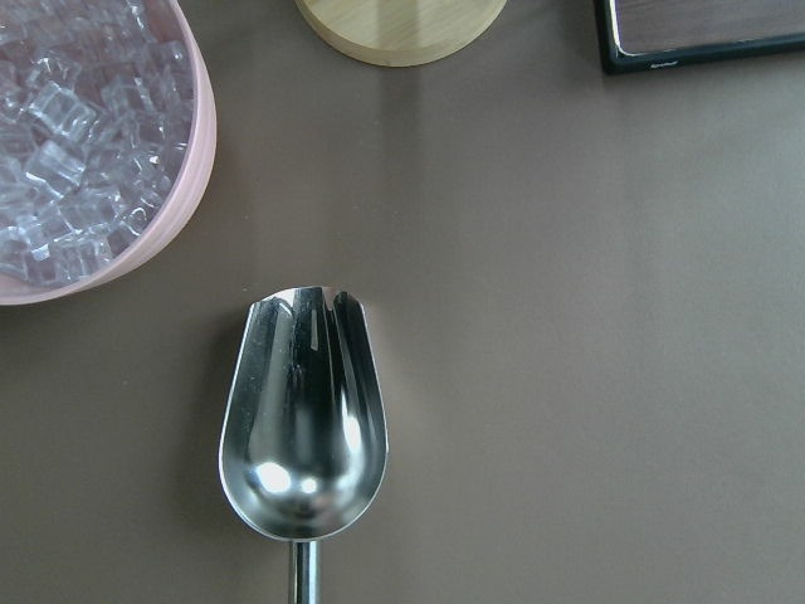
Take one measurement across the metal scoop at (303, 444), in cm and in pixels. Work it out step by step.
Real size ≈ 14.9 cm
Edges: (286, 540), (332, 289)
Apparent size = √((332 − 286)² + (540 − 289)²) = 255 px
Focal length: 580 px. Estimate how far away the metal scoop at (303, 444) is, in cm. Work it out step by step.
Distance from the camera = focal length × real size ÷ apparent size = 580 × 14.9 ÷ 255 = 33.9 cm
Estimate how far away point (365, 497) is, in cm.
33.3
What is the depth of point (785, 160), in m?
0.357
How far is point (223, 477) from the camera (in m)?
0.335
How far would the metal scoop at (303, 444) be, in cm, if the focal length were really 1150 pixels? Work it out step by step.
Distance from the camera = focal length × real size ÷ apparent size = 1150 × 14.9 ÷ 255 = 67.2 cm
